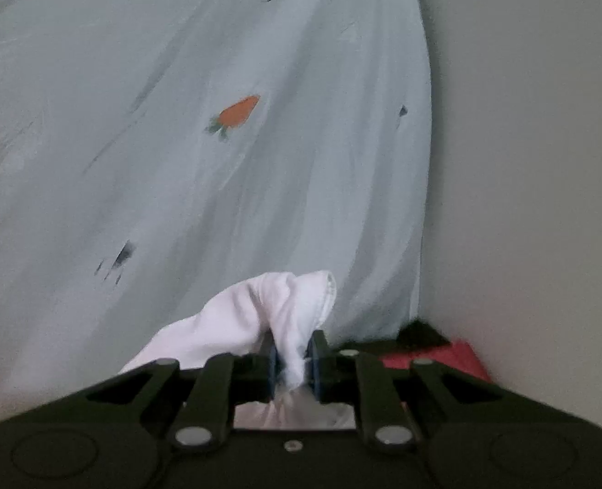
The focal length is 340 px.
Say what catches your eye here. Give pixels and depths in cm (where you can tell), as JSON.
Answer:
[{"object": "red pillow", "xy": [460, 360]}, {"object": "white wall", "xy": [542, 164], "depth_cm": 38.1}]

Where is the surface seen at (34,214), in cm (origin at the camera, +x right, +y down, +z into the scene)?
(-27.8, -3.4, 27.7)

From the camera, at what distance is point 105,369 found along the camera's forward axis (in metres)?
0.36

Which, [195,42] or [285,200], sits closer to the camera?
[195,42]

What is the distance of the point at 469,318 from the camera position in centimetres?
53.9

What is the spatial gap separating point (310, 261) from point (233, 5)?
1.168 feet

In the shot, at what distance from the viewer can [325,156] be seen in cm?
46.0

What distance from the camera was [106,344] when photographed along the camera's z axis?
0.36m

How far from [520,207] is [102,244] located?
0.55m

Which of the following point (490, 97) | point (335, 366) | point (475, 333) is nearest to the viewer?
point (335, 366)

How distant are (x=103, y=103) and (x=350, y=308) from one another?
1.492 feet

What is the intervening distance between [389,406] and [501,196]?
497 millimetres

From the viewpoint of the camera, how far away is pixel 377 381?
77 millimetres

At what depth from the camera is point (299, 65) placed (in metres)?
0.39

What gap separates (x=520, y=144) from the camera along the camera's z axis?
40.9cm

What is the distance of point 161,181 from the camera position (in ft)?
1.13

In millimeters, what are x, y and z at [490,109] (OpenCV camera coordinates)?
(291, -210, 440)

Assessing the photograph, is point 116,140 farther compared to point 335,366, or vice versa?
point 116,140
